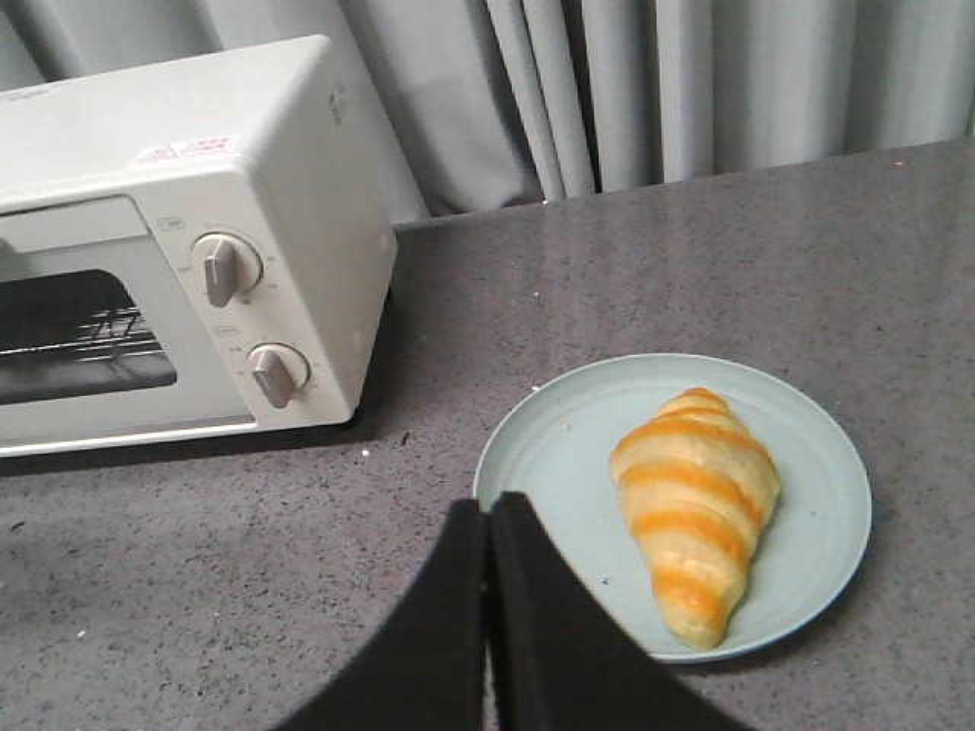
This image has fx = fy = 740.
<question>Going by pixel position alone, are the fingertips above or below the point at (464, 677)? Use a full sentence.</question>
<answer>In the photo, the fingertips are above the point at (464, 677).</answer>
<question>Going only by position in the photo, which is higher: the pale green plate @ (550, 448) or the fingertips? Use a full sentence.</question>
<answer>In the photo, the pale green plate @ (550, 448) appears higher than the fingertips.</answer>
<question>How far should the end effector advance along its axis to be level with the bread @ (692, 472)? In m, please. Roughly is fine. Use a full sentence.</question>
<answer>Along the gripper's pointing direction, the bread @ (692, 472) lies ahead of the fingertips by 0.22m.</answer>
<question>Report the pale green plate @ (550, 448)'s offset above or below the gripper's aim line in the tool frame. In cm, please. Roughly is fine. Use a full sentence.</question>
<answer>In the gripper frame, the vertical correction needed to align with the pale green plate @ (550, 448) is 14cm down.</answer>
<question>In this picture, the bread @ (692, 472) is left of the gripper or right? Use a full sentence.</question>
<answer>Relative to the gripper, the bread @ (692, 472) is on the right.</answer>
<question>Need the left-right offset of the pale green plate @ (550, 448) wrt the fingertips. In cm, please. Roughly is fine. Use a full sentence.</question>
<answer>The side-to-side move that centers the gripper on the pale green plate @ (550, 448) is 4cm to the right.</answer>
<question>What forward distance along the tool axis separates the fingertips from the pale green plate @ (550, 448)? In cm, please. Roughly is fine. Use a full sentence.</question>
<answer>Counting only the direction the gripper points, the pale green plate @ (550, 448) is ahead of the jaw tips by 30cm.</answer>
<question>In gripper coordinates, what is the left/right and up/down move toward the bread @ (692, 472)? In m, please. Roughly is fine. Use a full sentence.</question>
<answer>Aligning the claw with the bread @ (692, 472) in the end effector's frame takes 0.10m to the right and 0.11m down.</answer>
